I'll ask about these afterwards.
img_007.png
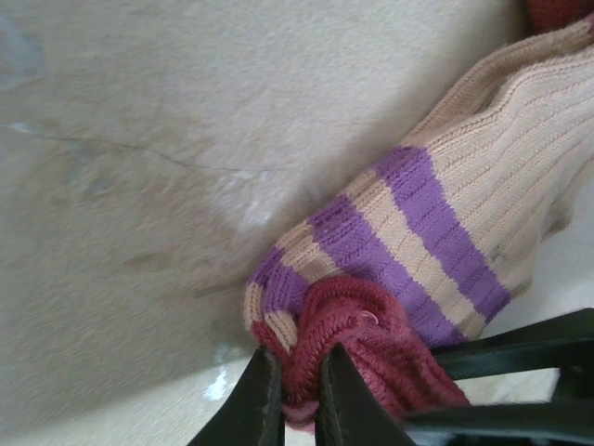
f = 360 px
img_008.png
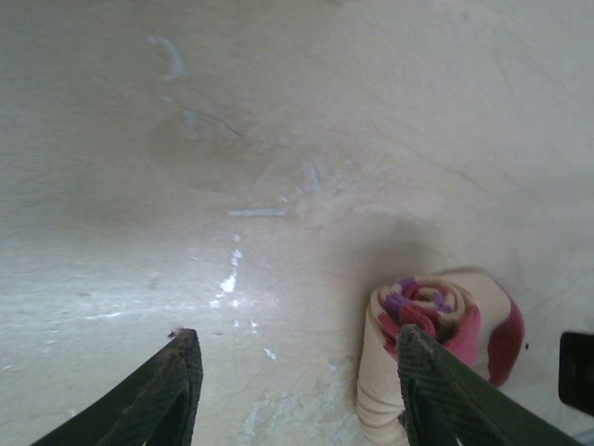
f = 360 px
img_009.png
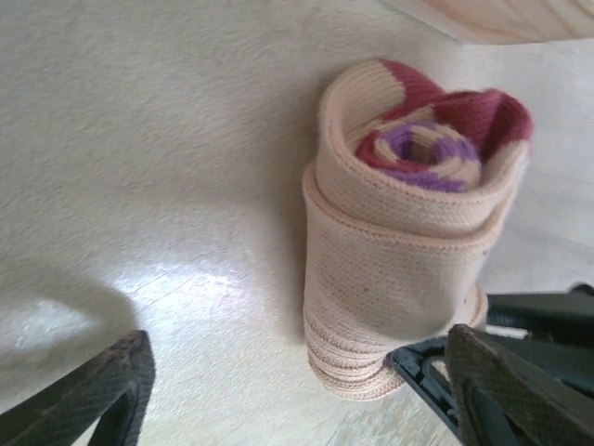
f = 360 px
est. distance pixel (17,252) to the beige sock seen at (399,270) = 8.9 centimeters
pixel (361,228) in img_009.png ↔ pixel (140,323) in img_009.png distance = 6.7 centimeters
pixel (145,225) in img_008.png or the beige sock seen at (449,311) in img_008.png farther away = the beige sock seen at (449,311) in img_008.png
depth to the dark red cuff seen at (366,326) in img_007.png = 8.8 centimeters
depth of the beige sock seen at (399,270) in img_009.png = 9.1 centimeters
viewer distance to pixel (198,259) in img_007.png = 8.3 centimeters
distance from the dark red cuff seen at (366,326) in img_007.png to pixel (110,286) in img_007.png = 5.9 centimeters
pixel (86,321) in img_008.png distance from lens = 13.2 centimeters
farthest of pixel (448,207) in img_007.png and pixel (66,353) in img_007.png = pixel (448,207) in img_007.png
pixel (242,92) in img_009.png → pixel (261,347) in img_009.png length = 8.7 centimeters
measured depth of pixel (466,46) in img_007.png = 9.8 centimeters
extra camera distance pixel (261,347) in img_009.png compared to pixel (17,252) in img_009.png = 5.2 centimeters
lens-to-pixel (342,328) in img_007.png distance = 8.3 centimeters
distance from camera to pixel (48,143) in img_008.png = 11.3 centimeters
